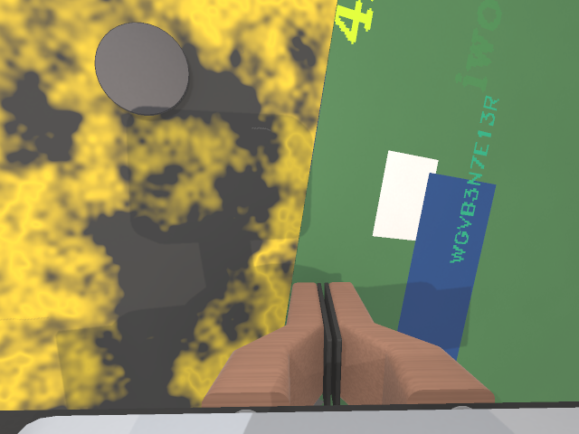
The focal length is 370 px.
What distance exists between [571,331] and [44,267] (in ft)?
0.66

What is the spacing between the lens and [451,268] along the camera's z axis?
0.13 meters

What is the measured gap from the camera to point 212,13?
97 millimetres

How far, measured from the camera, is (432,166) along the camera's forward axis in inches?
4.91

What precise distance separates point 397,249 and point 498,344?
66 mm

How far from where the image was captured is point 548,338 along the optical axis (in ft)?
0.51

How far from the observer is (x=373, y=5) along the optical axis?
0.358ft

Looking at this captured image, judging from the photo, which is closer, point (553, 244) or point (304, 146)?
point (304, 146)

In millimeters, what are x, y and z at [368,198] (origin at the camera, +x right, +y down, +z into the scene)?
(26, -6, 119)

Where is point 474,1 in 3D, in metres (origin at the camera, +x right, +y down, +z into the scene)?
(0.060, -0.070, 0.119)

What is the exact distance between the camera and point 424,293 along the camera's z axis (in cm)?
13.2

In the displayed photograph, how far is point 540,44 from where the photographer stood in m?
0.13

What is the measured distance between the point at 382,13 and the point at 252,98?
48 mm

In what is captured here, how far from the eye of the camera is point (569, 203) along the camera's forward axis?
0.15 m

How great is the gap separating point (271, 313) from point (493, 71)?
0.11m

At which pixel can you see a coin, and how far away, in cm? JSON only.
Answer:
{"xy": [142, 69], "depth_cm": 9.2}

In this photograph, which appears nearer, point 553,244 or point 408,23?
point 408,23
